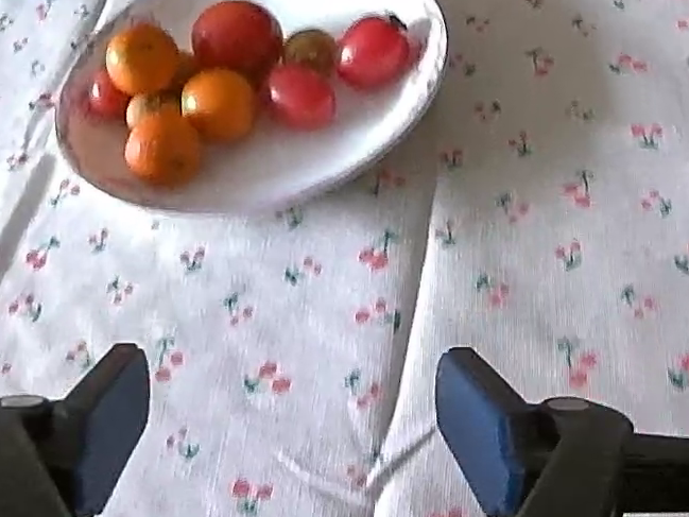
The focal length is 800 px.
<question>Pick the cherry-print cloth at (x=586, y=216) as your reference: is the oval red tomato at (x=303, y=101) to the left or to the right in the frame?</question>
<answer>left</answer>
<question>Is the oval red tomato at (x=303, y=101) too wide to fit in the gripper, which opens to 6.4cm? Return a boolean.</question>
<answer>false</answer>
